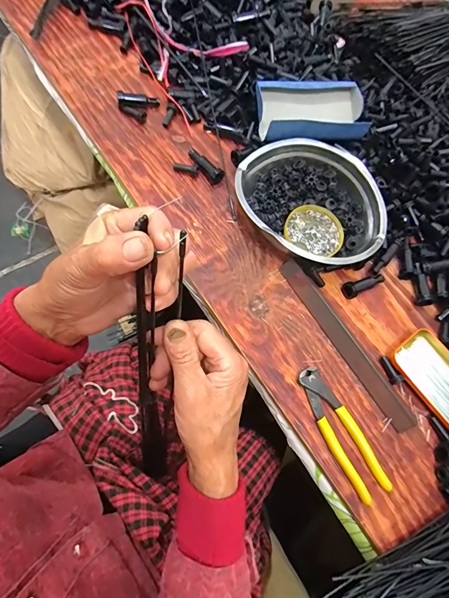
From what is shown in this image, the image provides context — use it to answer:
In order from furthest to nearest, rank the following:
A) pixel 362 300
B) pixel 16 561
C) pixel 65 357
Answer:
pixel 362 300
pixel 65 357
pixel 16 561

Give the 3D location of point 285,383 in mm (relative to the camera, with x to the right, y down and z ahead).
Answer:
(78, 108, 456)

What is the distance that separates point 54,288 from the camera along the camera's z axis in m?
0.239

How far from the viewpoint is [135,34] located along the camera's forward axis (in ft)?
2.100

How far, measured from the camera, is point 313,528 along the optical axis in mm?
1065

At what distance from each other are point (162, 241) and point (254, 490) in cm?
53.9

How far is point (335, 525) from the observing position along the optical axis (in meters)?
1.029

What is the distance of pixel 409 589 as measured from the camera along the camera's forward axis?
39.1cm

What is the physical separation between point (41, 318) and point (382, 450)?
423 millimetres

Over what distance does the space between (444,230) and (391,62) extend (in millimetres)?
344

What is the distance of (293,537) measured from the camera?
3.572 ft

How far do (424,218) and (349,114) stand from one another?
21.2 centimetres

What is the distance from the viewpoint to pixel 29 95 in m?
0.856

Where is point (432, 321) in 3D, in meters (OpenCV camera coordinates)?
(0.312, 0.033, 0.533)

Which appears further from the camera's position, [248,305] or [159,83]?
[159,83]

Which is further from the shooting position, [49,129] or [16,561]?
[49,129]

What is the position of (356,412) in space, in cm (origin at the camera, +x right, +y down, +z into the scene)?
(17.2, 14.7, 46.1)

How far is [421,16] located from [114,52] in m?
0.595

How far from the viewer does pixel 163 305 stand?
0.862 feet

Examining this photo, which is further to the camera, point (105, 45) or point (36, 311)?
point (105, 45)

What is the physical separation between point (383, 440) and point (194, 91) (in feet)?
2.009

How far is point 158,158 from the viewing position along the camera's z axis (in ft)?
1.836

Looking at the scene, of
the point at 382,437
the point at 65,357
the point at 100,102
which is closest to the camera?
the point at 65,357
